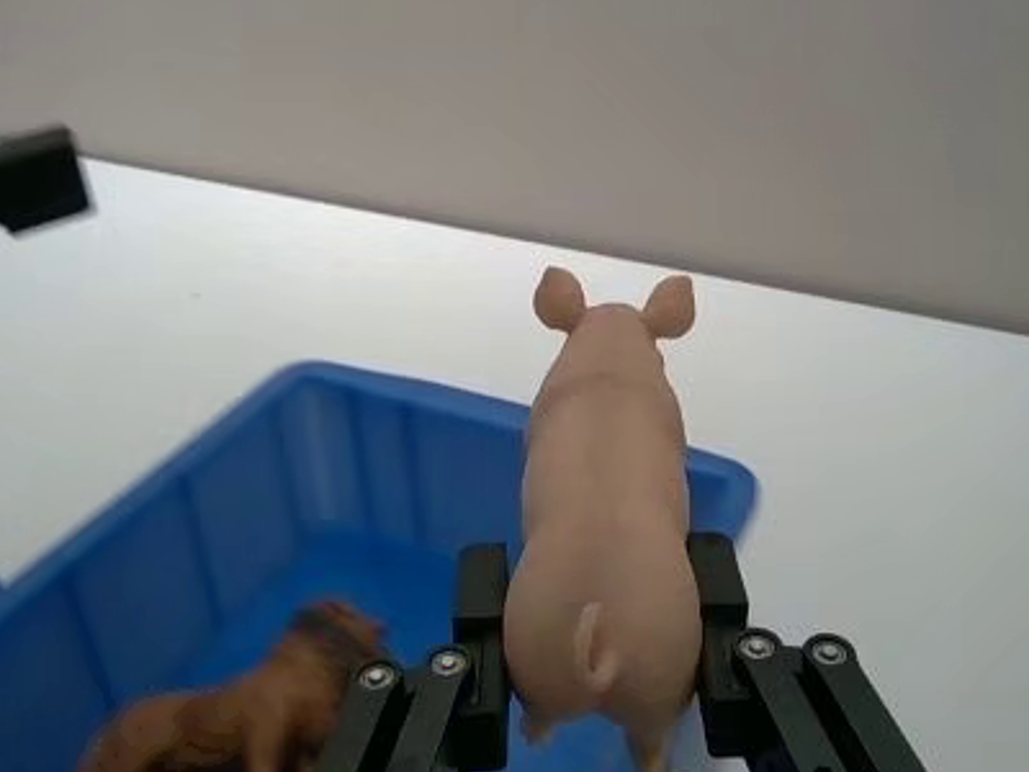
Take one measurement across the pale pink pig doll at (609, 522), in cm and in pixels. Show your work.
Actual span ≈ 2.5 cm
Edge pixels: (524, 517), (685, 527)
Span in the image = √((685 − 524)² + (527 − 517)²) = 161 px
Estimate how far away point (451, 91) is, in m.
0.61
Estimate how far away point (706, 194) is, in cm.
57.5
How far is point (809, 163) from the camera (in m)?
0.54
